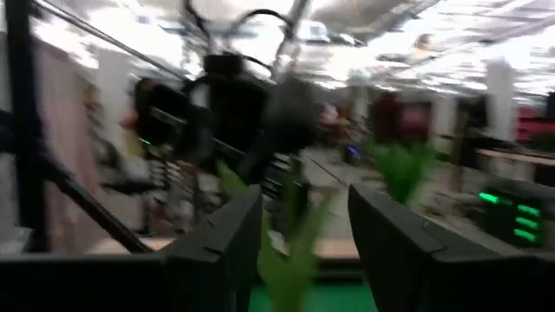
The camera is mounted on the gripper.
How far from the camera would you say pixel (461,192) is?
367.7cm.
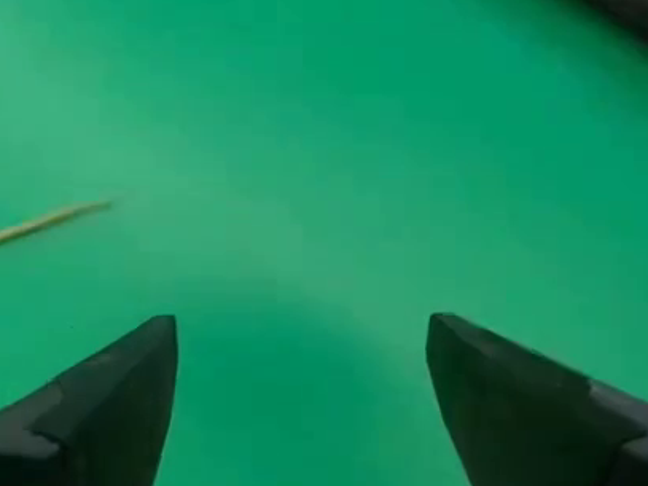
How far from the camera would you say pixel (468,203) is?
24.7cm.
